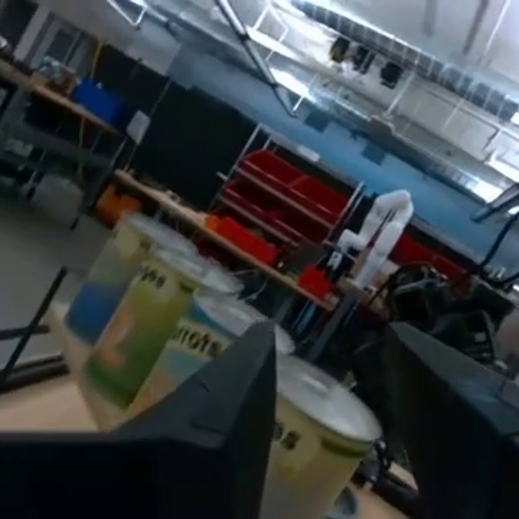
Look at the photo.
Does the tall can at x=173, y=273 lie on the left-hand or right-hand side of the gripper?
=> left
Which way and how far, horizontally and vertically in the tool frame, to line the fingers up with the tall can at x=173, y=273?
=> left 0.089 m, down 0.053 m
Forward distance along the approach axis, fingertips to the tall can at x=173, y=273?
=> 0.186 m
